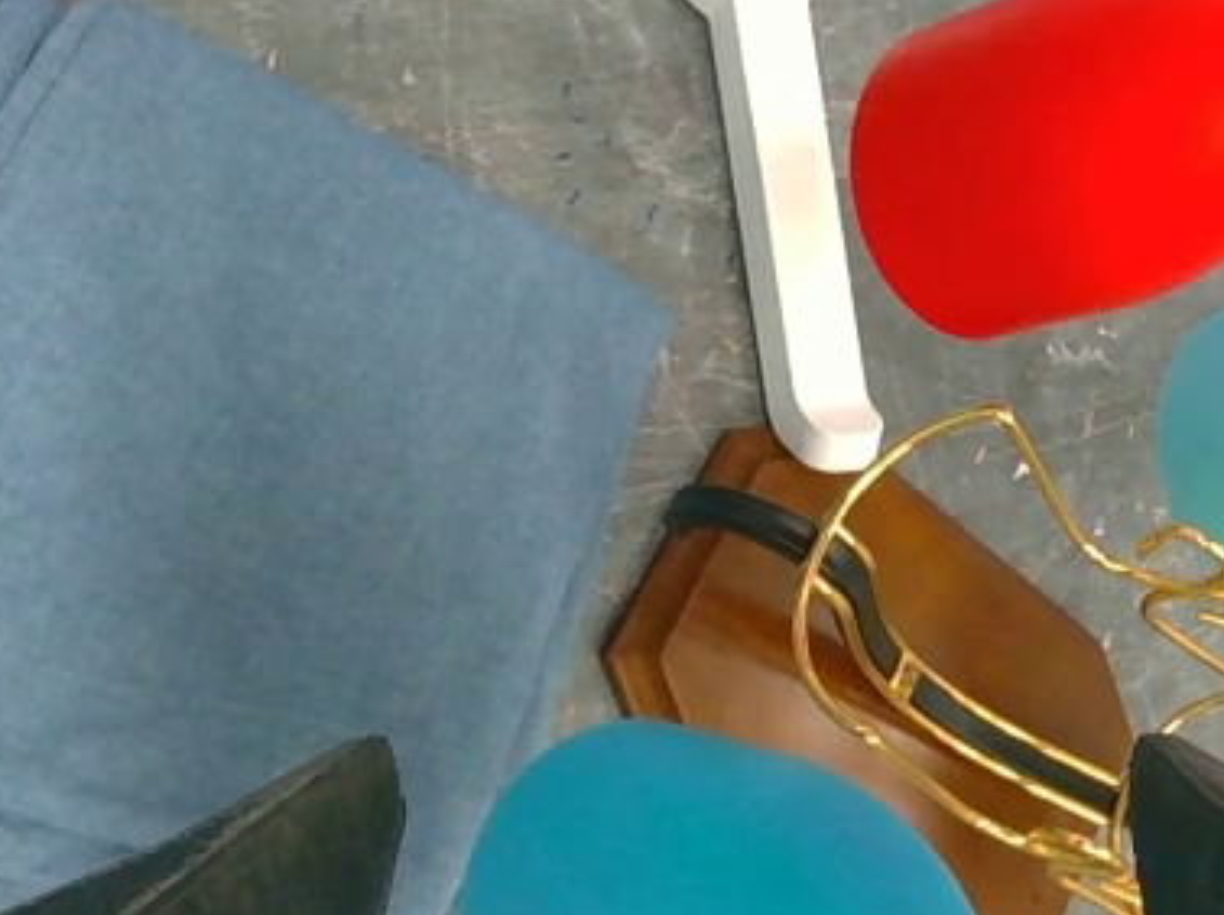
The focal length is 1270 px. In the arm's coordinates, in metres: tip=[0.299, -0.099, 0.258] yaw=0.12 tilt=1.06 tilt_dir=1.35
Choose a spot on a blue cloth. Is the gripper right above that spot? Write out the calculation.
Blue cloth: pixel (176, 449)
Going straight down, the gripper lands at: (339, 726)
Gap right in the picture ≈ -0.043 m
Gap up in the picture ≈ 0.072 m
Picture right, in the arm's axes = (cos(yaw), sin(yaw)) = (cos(0.12), sin(0.12)) = (0.993, 0.120)
Picture up, in the arm's axes = (-sin(yaw), cos(yaw)) = (-0.120, 0.993)
Move = gap right * picture right + gap up * picture up = -0.043 * (0.993, 0.120) + 0.072 * (-0.120, 0.993) = (-0.051, 0.066) m
Target = tip + move = (0.299, -0.099) + (-0.051, 0.066) = (0.248, -0.033) m
Distance to move = sqrt((-0.051)^2 + 0.066^2) = 0.083 m
Lined up (within 0.02 m)? 0.083 >= 0.02, so no
